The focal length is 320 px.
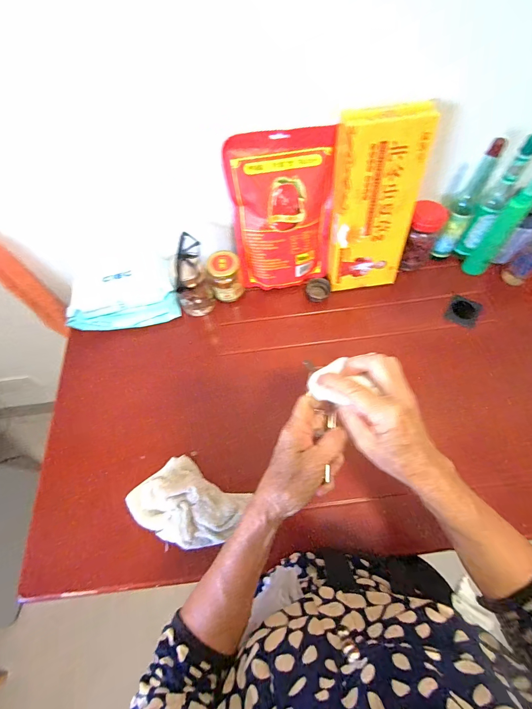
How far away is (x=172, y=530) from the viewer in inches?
18.37

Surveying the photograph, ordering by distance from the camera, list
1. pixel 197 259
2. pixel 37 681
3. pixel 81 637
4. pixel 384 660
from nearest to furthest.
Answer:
pixel 384 660, pixel 197 259, pixel 37 681, pixel 81 637

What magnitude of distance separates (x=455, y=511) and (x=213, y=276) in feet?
1.71

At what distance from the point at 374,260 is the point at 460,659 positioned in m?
0.57

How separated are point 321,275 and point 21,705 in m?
1.70

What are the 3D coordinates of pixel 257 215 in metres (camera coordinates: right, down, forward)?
(-0.015, -0.249, 0.572)

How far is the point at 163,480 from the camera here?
50.3 cm

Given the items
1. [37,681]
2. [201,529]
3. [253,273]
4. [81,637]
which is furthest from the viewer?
[81,637]

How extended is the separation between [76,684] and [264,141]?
1865 mm

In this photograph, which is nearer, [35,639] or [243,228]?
[243,228]

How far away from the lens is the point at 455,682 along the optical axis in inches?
8.14

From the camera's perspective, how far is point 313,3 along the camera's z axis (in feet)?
2.16

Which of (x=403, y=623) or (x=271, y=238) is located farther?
(x=271, y=238)

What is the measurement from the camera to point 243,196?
55.3cm

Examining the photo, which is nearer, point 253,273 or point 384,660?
point 384,660

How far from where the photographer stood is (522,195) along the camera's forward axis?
1.774 feet

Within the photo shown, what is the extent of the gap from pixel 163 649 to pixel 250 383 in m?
0.47

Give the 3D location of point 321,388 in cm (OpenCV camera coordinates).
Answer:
(5.6, 3.4, 32.5)

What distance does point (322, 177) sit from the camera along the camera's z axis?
0.56 meters

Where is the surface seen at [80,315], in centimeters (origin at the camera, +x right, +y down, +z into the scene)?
(-36.7, -7.8, 63.6)

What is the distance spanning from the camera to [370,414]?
0.29 meters

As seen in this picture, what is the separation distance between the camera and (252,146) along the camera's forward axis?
1.660ft
